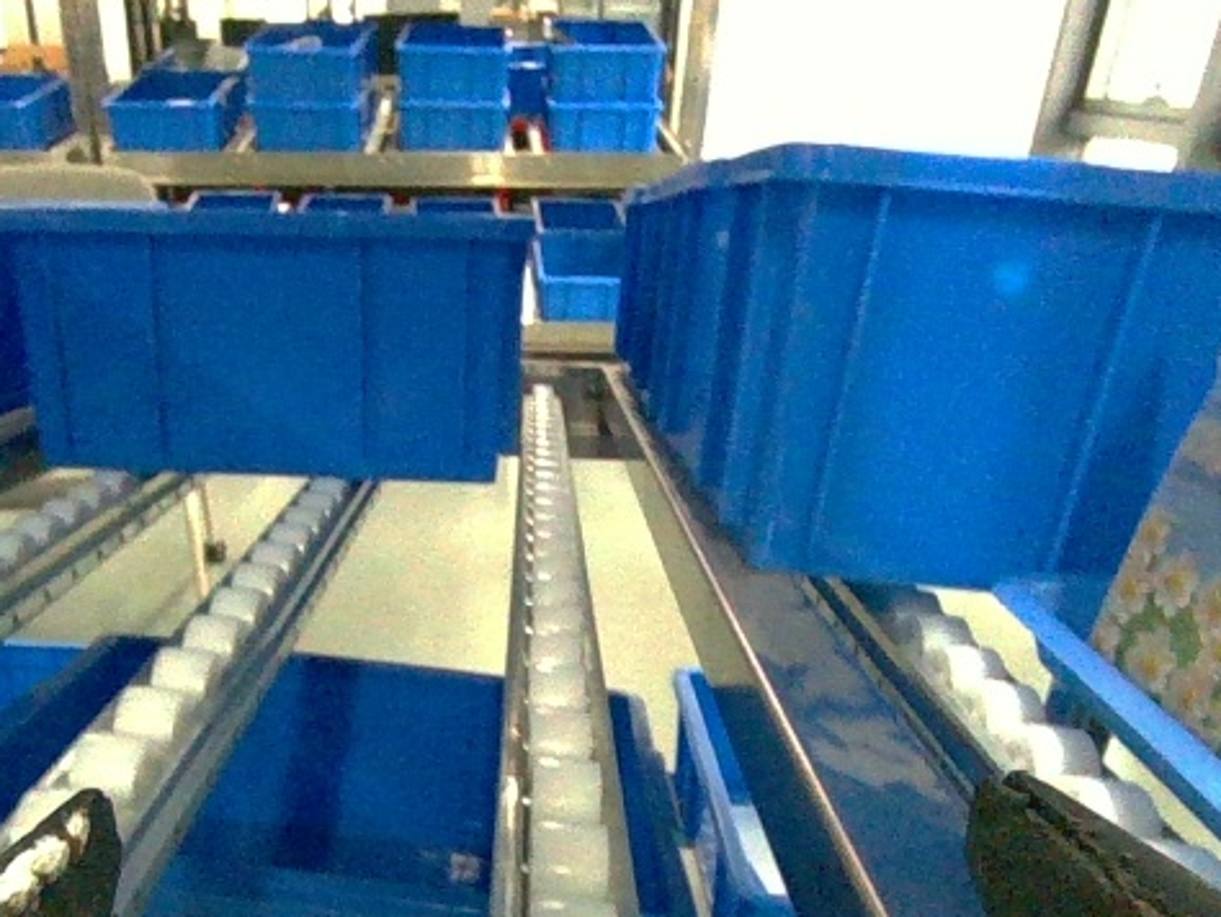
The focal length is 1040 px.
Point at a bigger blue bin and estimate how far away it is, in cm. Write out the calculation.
Location: (931, 361)
Endpoints: (919, 584), (951, 155)
Apparent span = √((951 − 919)² + (584 − 155)²) = 430 px
Physical span ≈ 17.0 cm
Depth = focal length × physical span / apparent span = 1040 × 17.0 / 430 = 41.1 cm
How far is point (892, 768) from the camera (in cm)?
32.0
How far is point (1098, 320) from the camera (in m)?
0.398
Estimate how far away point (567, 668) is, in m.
0.462
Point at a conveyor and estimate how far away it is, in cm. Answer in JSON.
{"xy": [549, 696], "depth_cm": 42.4}
